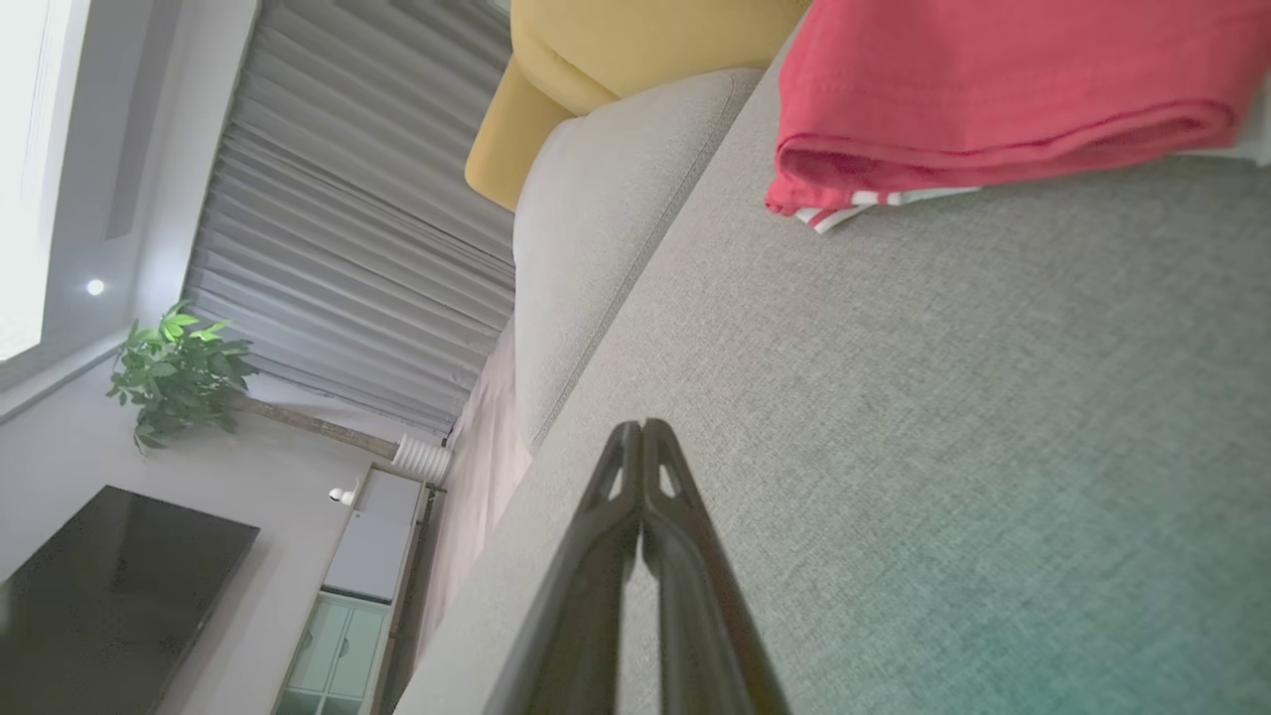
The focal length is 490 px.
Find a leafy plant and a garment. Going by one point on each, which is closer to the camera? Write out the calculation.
Leafy plant: at (179, 375), depth ≈ 261.1 cm
Garment: at (950, 92), depth ≈ 12.7 cm
Compare the depths: 12.7 < 261.1
Answer: garment
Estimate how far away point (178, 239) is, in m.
2.956
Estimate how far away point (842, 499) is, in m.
0.147
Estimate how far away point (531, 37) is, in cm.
137.1
